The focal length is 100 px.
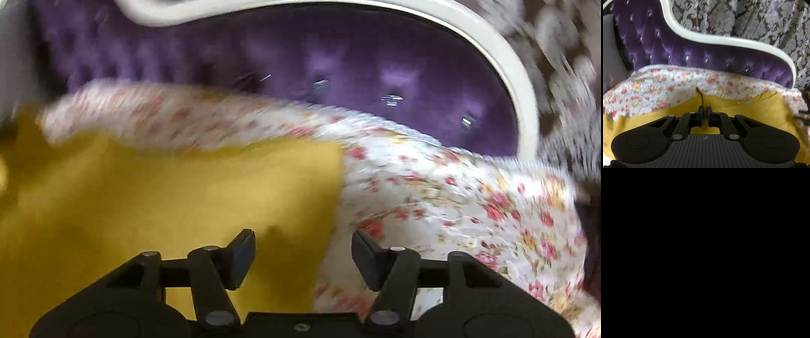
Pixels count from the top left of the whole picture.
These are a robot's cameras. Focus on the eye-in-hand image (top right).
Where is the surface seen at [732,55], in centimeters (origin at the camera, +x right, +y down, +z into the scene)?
(12.4, -14.1, 41.2)

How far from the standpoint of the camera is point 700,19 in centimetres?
39.2

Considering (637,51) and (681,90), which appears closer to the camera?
(681,90)

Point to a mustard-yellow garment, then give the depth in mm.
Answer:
(732, 110), 269 mm

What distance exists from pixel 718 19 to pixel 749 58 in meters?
0.24

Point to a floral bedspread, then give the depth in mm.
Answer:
[667, 82], 346 mm

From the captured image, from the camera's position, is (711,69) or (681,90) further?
(711,69)

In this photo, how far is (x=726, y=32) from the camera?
0.41m

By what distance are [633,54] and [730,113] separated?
20.52 inches

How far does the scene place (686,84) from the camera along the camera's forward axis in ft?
1.15

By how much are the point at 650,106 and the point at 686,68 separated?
227 millimetres

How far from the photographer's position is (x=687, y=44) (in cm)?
42.0

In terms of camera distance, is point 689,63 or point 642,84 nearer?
point 642,84

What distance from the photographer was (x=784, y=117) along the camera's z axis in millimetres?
251

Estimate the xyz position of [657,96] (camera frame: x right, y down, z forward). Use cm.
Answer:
(-15.4, 3.2, 28.2)

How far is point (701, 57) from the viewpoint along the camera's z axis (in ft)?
1.44

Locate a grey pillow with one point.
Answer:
(609, 51)

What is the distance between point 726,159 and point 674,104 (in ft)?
0.82

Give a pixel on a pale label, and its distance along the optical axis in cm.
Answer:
(744,102), 30.5 cm

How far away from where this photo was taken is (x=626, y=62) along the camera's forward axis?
14.68 inches

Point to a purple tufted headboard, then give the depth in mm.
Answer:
[693,56], 440 mm

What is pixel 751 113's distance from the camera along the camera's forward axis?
0.878 feet
